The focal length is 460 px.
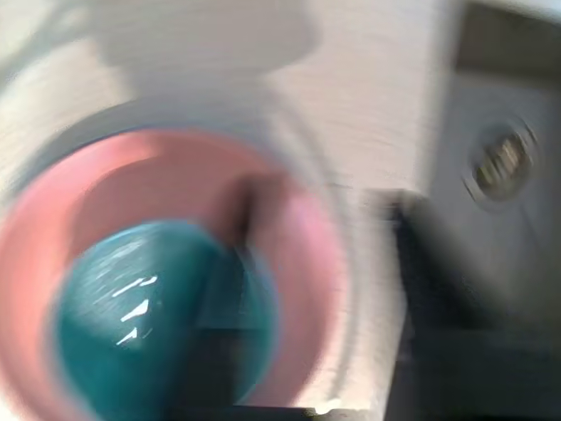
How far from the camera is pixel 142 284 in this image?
0.268 meters

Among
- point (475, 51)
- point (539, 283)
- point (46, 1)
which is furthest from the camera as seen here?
point (539, 283)

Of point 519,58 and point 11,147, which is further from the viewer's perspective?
point 519,58

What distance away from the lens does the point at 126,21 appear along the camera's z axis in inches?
10.07

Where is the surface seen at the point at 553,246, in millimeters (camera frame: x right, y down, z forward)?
(398, 52, 674)

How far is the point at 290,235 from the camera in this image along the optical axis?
0.299 metres

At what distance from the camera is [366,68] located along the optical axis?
0.309 meters

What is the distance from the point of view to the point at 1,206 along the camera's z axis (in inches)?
10.12

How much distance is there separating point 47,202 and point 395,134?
225mm

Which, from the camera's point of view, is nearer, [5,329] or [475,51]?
[5,329]

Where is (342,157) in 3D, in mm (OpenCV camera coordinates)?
(42, -36, 315)

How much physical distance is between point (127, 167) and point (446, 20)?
236mm

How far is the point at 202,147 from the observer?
275 millimetres

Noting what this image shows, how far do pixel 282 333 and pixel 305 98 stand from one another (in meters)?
0.154

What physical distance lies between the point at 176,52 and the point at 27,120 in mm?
90

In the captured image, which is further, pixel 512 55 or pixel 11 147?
pixel 512 55

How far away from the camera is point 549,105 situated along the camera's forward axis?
2.072 ft

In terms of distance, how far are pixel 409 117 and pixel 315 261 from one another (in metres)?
0.122

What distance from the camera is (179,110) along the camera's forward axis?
0.897 ft

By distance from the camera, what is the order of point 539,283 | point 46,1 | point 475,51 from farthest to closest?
point 539,283 → point 475,51 → point 46,1

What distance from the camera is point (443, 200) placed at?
23.95 inches

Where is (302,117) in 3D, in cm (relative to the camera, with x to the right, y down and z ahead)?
(1.5, -6.1, 30.1)

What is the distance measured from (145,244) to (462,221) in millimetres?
476
